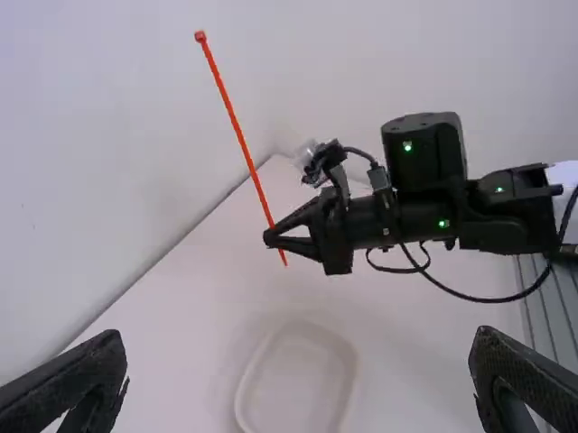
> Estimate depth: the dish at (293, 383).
About 50.2 cm.
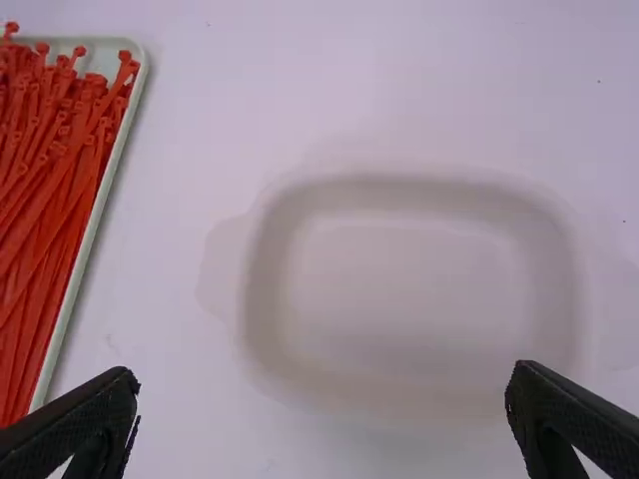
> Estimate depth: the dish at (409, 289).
About 25.0 cm.
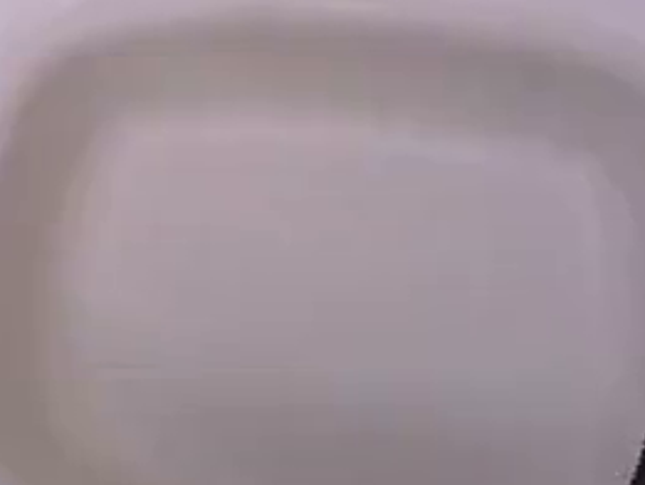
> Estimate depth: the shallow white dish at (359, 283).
About 27.0 cm.
